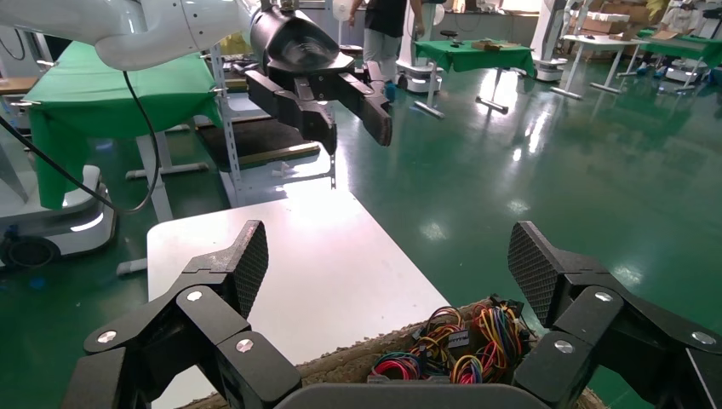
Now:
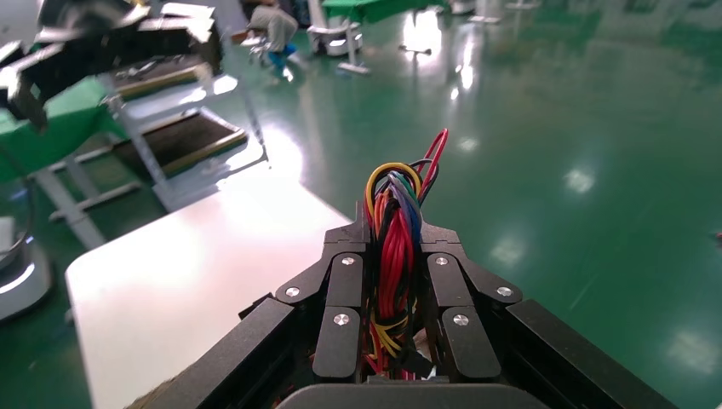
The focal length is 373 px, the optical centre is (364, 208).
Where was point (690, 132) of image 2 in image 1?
out of view
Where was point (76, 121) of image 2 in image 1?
[185, 102]
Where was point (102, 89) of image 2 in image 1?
[213, 78]
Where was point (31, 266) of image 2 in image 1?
[102, 214]
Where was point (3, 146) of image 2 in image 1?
[124, 109]
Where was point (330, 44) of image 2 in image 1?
[412, 80]
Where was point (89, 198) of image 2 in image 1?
[163, 166]
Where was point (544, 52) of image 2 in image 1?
[620, 138]
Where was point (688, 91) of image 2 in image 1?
out of view
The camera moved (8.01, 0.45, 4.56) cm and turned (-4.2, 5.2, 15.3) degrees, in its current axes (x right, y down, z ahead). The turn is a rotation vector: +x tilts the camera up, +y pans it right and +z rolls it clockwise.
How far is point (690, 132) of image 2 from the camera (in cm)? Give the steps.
Same point in image 1: out of view, so can't triangulate
Depth by eye ≈ 222.0 cm
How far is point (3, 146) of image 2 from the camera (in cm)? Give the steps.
Same point in image 1: (124, 109)
Lens distortion: small
Corrected for the turn = (124, 109) rotated by (4.2, -5.2, -15.3) degrees = (45, 150)
Parallax in x = 45 - 3 = 42 px
Pixels from centre = 45 - 364 = -319 px
Depth = (focal length × move right - pixels from centre × move ahead) / parallax = (373 × 8.01 - (-319) × 4.56) / 42 = (2987.73 - (-1454.64)) / 42 = 4442.37 / 42 = 105.8 cm
